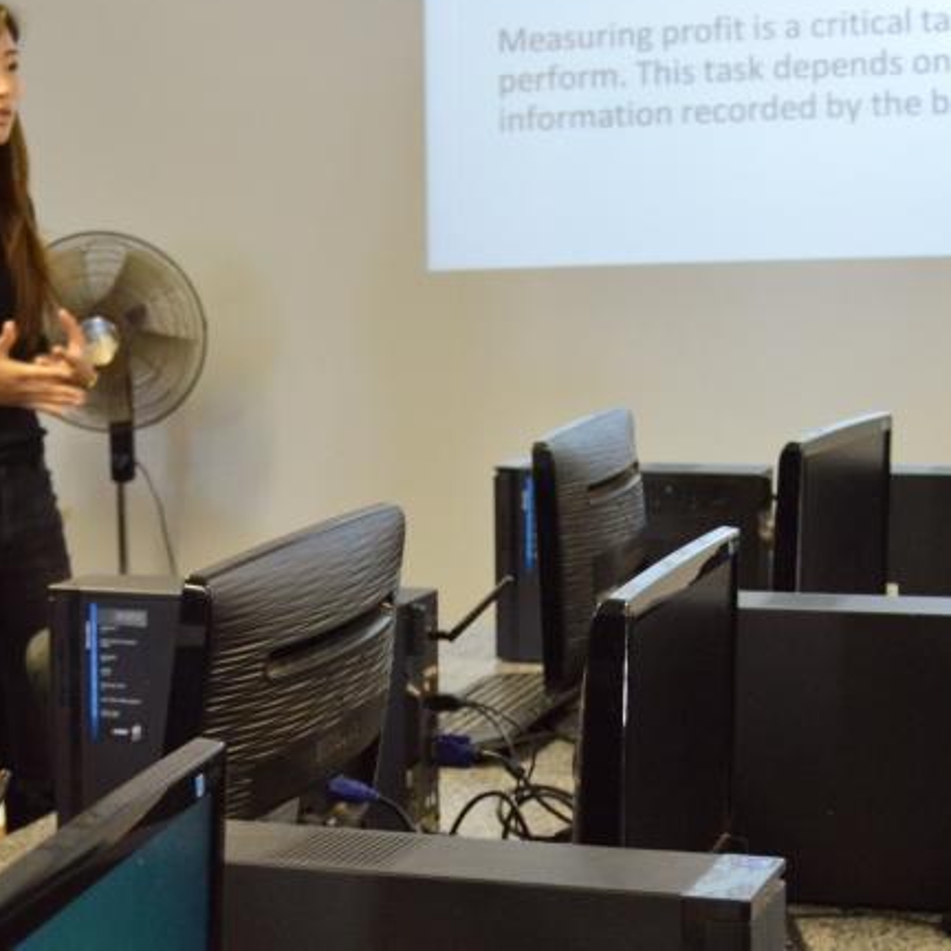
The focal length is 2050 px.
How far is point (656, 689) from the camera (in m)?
1.572
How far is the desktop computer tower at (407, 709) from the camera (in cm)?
222.1
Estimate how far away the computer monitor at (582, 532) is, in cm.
227.9
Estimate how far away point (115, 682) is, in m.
2.033
